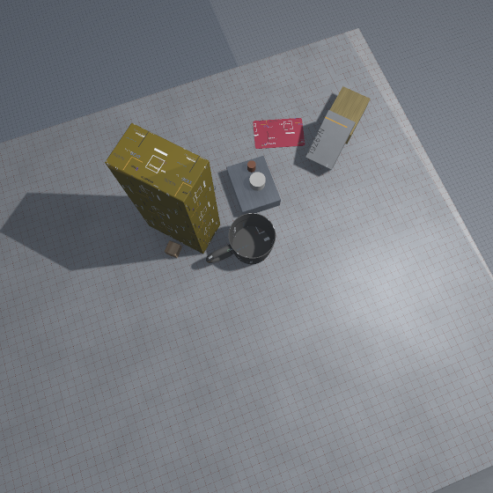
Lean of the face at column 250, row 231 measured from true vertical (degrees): 89
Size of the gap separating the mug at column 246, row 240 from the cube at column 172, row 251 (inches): 2.0
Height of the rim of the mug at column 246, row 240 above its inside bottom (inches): 2.0
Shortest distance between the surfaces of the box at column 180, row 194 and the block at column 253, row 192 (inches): 1.5
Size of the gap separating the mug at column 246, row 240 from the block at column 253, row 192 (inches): 0.6
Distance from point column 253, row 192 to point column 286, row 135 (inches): 5.2
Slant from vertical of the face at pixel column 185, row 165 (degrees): 90
